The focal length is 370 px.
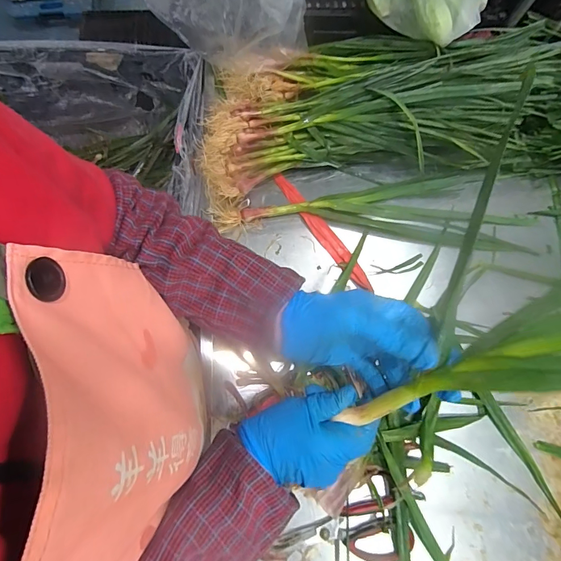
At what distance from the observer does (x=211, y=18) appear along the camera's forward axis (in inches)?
23.18

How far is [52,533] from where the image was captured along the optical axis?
0.159 m

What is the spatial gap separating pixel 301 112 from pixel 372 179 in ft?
0.608

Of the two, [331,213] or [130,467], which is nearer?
[130,467]

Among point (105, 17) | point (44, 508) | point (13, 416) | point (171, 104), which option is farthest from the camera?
point (105, 17)

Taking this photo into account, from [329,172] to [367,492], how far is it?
1.654 feet

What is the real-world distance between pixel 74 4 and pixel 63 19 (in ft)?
0.374

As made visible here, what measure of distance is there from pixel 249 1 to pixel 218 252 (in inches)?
17.85

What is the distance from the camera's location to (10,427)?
0.614 feet

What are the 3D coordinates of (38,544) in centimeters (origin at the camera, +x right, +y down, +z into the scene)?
(-9.9, 10.6, 15.4)

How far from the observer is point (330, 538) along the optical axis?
53.9 centimetres

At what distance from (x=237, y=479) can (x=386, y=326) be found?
0.596 ft

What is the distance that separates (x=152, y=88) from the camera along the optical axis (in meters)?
0.742

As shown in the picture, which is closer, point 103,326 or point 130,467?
point 130,467

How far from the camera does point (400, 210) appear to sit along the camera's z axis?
0.650 m

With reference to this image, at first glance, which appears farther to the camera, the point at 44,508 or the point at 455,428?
the point at 455,428

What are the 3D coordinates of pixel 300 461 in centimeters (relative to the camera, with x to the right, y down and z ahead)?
(1.6, 16.0, 35.4)

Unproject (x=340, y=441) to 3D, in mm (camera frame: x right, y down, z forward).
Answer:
(52, 141, 352)

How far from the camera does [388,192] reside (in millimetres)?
647

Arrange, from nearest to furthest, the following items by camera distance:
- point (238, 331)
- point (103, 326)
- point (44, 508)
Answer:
point (44, 508) < point (103, 326) < point (238, 331)

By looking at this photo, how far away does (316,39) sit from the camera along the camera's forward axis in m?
0.659

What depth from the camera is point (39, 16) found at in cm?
161.9

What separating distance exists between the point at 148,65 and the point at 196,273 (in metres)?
0.570
